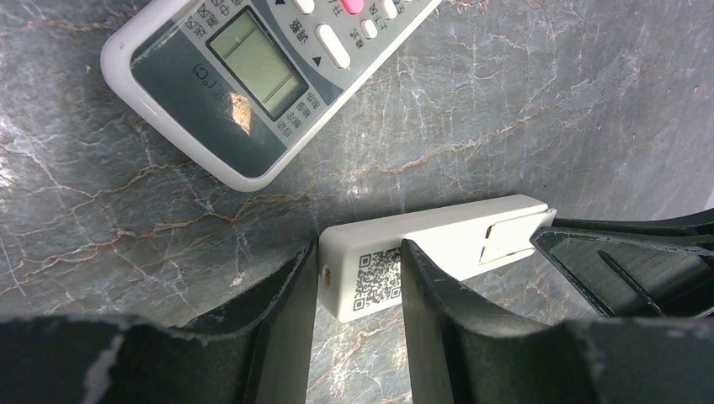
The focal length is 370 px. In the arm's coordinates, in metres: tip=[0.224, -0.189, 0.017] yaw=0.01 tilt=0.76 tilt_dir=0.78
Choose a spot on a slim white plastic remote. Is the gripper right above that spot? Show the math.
Slim white plastic remote: pixel (471, 236)
Going straight down, the gripper lands at: (358, 248)
Offset right in the image ≈ 0.061 m
Offset up in the image ≈ -0.010 m (measured parallel to the ground, though from here the point appears above the landing spot)
Image right, in the arm's axes = (cos(yaw), sin(yaw)) = (cos(0.01), sin(0.01)) = (1.000, 0.010)
Image up, in the arm's axes = (-sin(yaw), cos(yaw)) = (-0.010, 1.000)
Move = offset right × image right + offset up × image up = 0.061 × (1.000, 0.010) + (-0.010) × (-0.010, 1.000) = (0.061, -0.009) m
Target = tip + move = (0.224, -0.189) + (0.061, -0.009) = (0.285, -0.198) m
Length of the move = √(0.061² + (-0.009)²) = 0.062 m
Lined up (within 0.02 m)? 0.062 ≥ 0.02, so no
